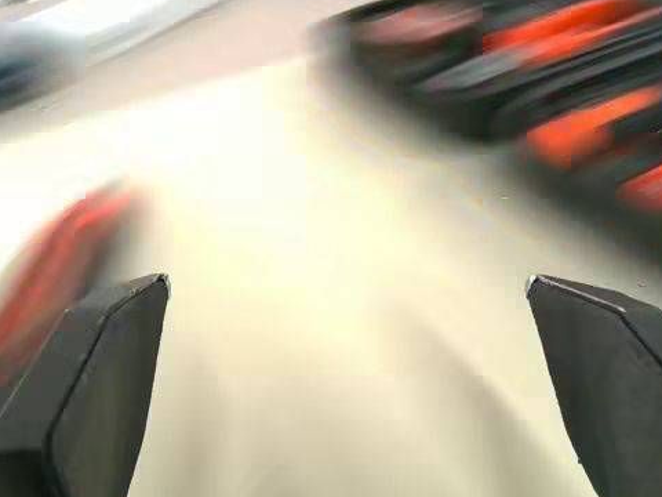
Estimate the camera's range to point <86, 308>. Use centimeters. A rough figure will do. Around 8 centimeters.
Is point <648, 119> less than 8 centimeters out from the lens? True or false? false
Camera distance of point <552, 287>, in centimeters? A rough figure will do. That's 10 centimeters.
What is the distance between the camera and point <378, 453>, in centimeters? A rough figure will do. That's 13 centimeters.
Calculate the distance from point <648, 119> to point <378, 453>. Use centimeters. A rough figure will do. Close to 16 centimeters.
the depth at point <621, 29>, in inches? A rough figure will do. It's about 10 inches away.
